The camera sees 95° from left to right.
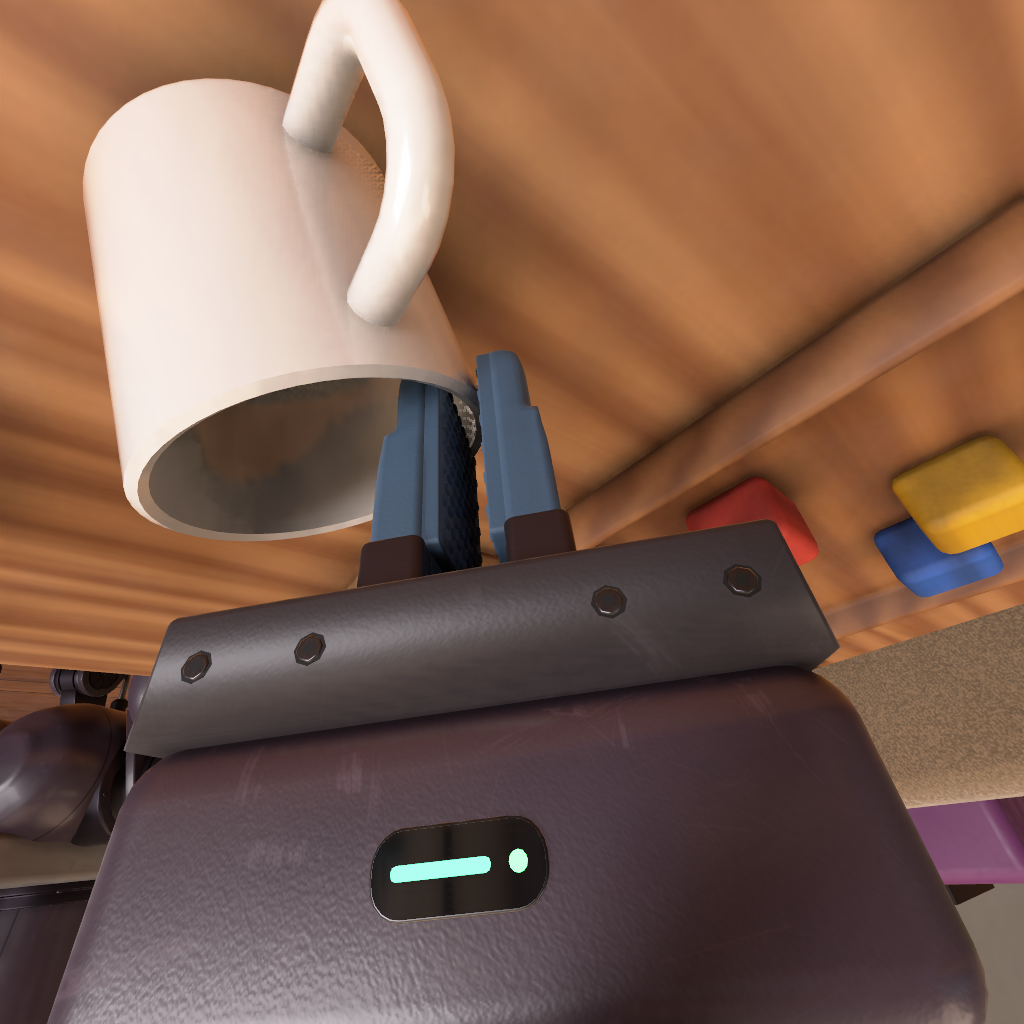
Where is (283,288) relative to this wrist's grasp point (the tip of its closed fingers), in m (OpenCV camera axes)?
(-0.033, -0.015, -0.041)

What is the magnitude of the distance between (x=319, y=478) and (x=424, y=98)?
0.376 feet

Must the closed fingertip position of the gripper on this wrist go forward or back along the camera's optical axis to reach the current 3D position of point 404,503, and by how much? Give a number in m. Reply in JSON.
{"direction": "back", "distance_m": 0.040}

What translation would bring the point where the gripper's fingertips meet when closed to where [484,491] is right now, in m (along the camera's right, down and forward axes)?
(-0.007, 0.014, 0.152)

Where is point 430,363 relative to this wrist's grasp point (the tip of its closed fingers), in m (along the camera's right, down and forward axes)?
(-0.007, -0.004, -0.031)

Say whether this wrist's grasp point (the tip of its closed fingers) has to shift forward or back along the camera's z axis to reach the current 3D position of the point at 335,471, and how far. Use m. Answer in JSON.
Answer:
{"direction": "forward", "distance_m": 0.033}

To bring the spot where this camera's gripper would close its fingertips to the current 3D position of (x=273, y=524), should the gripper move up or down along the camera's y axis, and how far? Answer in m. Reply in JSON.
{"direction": "down", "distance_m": 0.031}

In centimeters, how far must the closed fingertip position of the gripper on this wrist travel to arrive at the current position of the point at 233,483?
7.7

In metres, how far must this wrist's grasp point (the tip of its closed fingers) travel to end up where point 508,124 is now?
0.091

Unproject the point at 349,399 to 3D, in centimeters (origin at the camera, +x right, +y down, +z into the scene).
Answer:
(-5.9, -4.1, 16.9)

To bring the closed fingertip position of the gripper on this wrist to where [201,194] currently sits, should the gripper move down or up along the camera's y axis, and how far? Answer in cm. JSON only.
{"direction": "up", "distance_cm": 3.7}

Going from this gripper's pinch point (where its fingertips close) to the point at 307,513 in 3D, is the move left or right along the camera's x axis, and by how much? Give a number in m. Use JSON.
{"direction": "left", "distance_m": 0.057}

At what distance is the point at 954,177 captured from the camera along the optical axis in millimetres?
162

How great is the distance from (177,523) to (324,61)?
0.104 m

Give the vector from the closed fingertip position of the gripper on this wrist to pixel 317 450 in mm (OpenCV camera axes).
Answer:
(-58, 5, 34)

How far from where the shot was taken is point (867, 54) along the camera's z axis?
0.134 metres

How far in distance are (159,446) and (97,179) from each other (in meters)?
0.070

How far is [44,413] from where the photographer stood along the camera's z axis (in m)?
0.207

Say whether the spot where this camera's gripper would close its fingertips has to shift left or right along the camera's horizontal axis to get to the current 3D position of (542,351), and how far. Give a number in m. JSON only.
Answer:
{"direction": "right", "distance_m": 0.023}

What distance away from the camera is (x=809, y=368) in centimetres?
20.5
